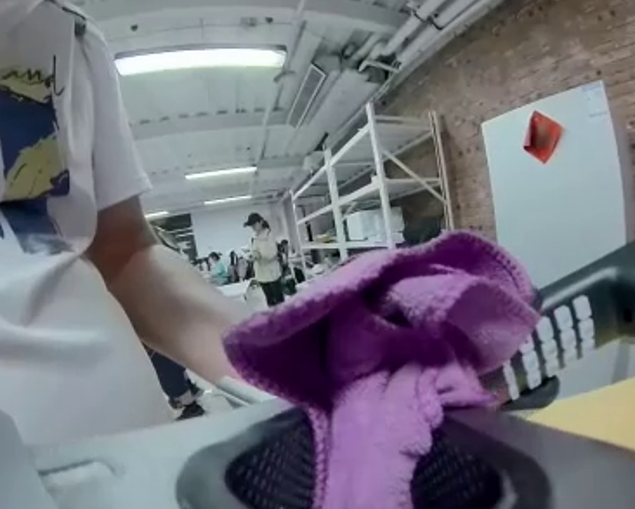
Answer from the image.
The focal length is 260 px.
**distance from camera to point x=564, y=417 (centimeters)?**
29.0

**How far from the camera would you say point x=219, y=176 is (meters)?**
4.569

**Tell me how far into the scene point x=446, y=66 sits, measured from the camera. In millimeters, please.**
1592

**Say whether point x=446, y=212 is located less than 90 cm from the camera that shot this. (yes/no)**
no

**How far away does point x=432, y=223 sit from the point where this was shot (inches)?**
51.1

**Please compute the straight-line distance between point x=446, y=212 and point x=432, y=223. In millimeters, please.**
641

